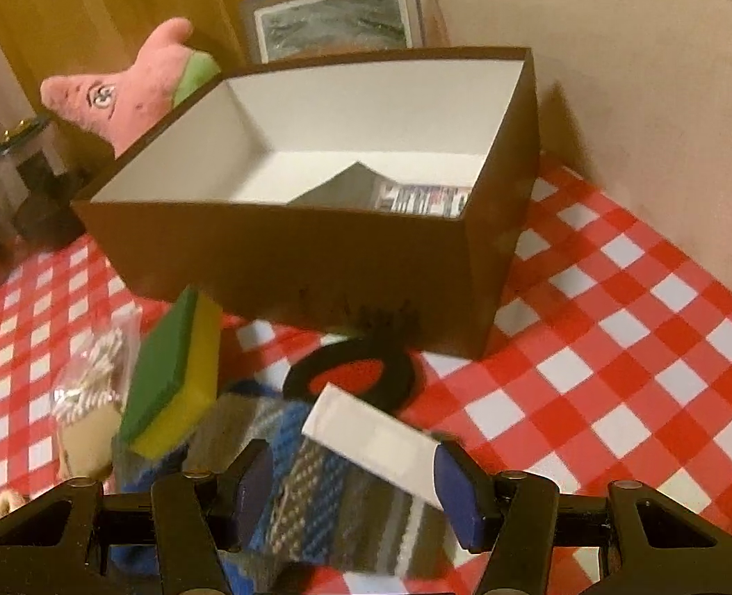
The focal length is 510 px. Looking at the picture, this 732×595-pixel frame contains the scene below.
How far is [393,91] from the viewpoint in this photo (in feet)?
1.55

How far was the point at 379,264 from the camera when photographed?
296 millimetres

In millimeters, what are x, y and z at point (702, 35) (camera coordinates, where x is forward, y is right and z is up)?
(247, 212, 169)

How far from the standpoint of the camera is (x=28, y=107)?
120.7 centimetres

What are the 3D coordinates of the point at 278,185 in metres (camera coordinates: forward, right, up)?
(0.540, -0.092, 0.119)

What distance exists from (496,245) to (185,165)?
0.34 m

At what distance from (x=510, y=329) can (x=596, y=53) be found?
0.765 feet

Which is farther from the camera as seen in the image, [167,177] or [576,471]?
[167,177]

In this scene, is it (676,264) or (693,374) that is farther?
(676,264)

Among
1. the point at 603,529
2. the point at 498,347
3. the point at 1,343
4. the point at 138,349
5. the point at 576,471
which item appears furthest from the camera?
the point at 1,343

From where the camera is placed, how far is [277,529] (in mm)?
236

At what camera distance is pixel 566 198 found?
422mm

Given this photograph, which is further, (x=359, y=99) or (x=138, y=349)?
(x=359, y=99)

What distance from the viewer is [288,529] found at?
238 millimetres

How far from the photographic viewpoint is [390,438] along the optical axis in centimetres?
25.6

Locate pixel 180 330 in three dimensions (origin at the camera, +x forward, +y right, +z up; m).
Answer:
(0.318, -0.118, -0.020)

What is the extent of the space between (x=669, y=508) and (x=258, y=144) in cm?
59.1

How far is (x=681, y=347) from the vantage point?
0.965 ft

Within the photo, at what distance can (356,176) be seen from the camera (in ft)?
1.59

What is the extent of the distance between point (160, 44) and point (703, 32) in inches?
23.33

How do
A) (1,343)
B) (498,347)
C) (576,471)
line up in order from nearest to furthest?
(576,471)
(498,347)
(1,343)

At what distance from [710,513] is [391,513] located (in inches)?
6.94

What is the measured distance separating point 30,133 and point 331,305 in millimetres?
455
